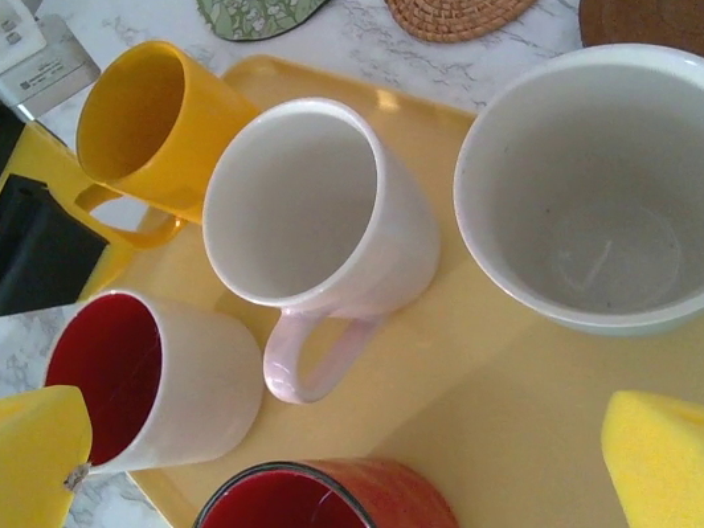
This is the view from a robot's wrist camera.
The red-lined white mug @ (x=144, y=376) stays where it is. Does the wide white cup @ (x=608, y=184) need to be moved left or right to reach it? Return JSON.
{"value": "left"}

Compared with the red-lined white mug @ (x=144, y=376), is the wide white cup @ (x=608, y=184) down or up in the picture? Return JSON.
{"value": "up"}

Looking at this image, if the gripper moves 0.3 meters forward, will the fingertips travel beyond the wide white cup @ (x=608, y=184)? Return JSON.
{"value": true}

